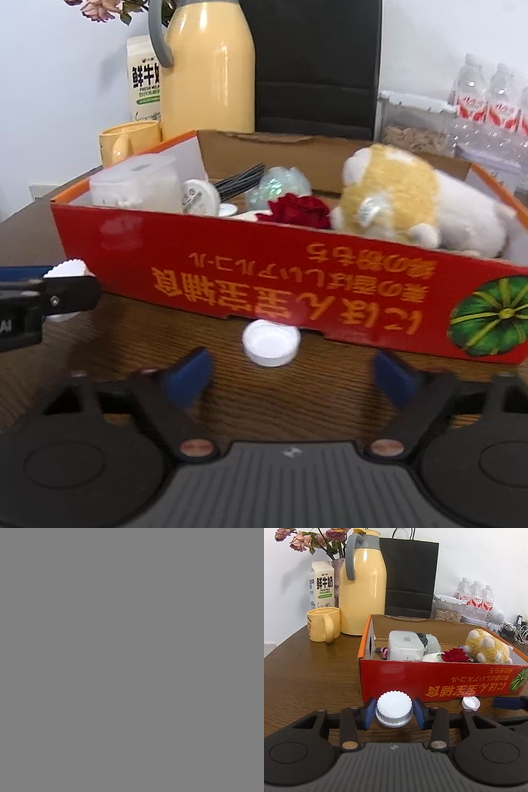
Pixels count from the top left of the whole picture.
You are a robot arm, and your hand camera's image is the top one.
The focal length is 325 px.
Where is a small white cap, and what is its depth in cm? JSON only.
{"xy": [271, 342], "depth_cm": 17.1}
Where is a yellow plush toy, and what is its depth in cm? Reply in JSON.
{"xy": [388, 193], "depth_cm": 14.4}
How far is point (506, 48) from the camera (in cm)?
38.0
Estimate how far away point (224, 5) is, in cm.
31.0
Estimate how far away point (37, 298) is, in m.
0.091
